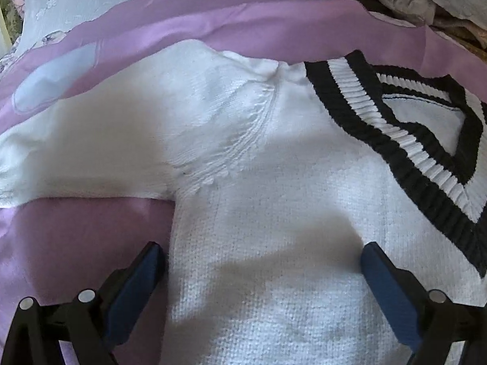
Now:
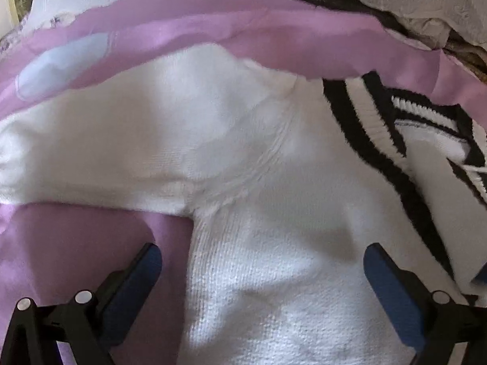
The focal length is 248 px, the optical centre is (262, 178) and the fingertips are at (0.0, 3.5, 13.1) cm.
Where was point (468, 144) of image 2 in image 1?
[462, 112]
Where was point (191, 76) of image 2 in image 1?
[173, 70]
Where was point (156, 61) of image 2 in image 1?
[140, 62]
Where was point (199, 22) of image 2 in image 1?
[181, 23]
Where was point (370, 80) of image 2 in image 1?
[354, 59]
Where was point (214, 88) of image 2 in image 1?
[195, 79]
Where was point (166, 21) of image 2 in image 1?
[150, 25]
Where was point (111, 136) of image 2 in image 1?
[100, 134]
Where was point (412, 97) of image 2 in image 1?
[399, 72]
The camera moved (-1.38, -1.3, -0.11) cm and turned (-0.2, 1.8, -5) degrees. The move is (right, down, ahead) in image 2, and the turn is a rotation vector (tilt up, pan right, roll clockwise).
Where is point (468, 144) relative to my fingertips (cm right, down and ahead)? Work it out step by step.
Match in image 1: (462, 112)
Lens distortion: too large to triangulate
Depth by eye ≈ 18.8 cm
Right of the camera ≈ 21.2 cm
Down from the camera ≈ -3.5 cm
From the fingertips = (right, down, depth) - fingertips = (21.2, -3.5, 18.8) - (0.0, 3.5, 13.1) = (21.2, -7.0, 5.7) cm
Between the fingers? no
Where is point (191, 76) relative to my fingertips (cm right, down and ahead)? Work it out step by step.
Match in image 1: (173, 70)
Lens distortion: too large to triangulate
Depth by eye ≈ 16.8 cm
Right of the camera ≈ -5.3 cm
Down from the camera ≈ -7.6 cm
From the fingertips = (right, down, depth) - fingertips = (-5.3, -7.6, 16.8) - (0.0, 3.5, 13.1) = (-5.3, -11.1, 3.7) cm
Between the fingers? no
